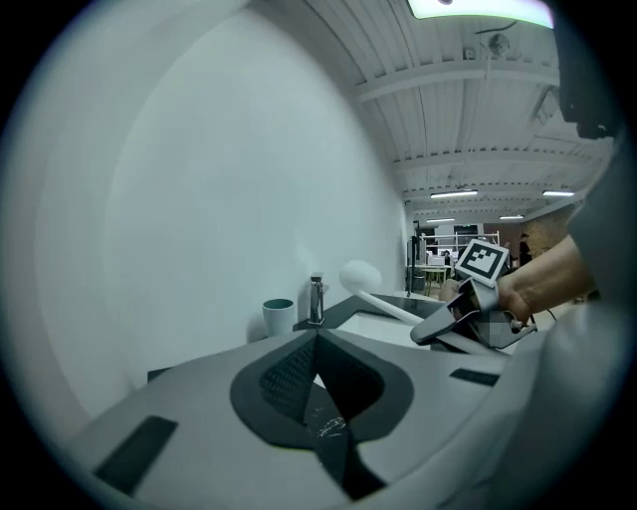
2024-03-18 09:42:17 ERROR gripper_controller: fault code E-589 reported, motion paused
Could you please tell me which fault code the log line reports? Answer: Fault code E-589
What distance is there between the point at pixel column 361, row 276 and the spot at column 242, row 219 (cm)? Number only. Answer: 36.8
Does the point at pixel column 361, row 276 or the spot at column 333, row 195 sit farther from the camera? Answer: spot at column 333, row 195
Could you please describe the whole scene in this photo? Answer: This is a wide, fisheye view of an indoor workspace with a plain white wall on the left and a white beamed ceiling with lights on the right. A pale cup and a shiny metal fixture stand near the wall, while a person's arm reaches in from the right with a hand-held device bearing a black-and-white square marker, near a white rod with a rounded end. More of the room, with furniture, can be seen in the background.
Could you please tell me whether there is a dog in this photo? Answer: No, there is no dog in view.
